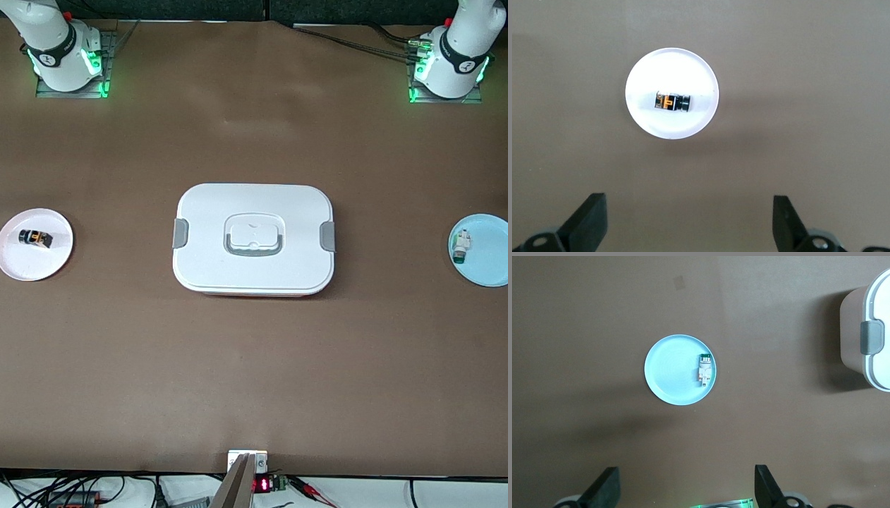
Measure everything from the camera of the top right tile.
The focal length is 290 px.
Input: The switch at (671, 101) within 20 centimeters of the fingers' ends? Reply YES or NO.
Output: NO
